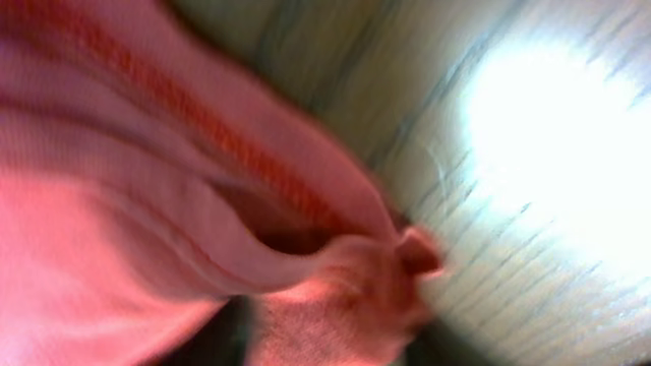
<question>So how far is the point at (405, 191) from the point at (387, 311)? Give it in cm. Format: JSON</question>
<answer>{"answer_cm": 4}</answer>
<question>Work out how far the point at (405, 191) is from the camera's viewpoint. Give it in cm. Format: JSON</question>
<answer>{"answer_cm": 7}</answer>
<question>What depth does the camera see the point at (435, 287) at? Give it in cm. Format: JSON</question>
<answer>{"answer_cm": 9}</answer>
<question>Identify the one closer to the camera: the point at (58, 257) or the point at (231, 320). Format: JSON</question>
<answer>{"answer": "point at (231, 320)"}</answer>
